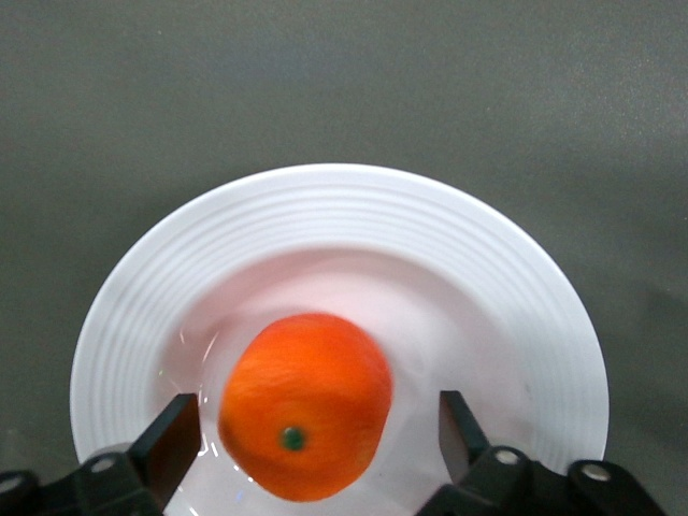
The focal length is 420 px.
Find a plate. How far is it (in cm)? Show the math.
Pixel: (469, 309)
Edge pixels: (79, 339), (597, 339)
Size in the image = 597 - 79 = 518 px
Real size ≈ 20.0 cm
Distance from the camera = focal length × real size / size in the image = 420 × 20.0 / 518 = 16.2 cm
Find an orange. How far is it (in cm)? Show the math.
Pixel: (306, 397)
Edge pixels: (265, 488), (348, 322)
Size in the image = √((348 - 265)² + (488 - 322)²) = 186 px
Real size ≈ 6.5 cm
Distance from the camera = focal length × real size / size in the image = 420 × 6.5 / 186 = 14.7 cm
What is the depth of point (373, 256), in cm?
16.2
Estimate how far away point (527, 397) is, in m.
0.170
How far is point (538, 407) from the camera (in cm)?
17.0
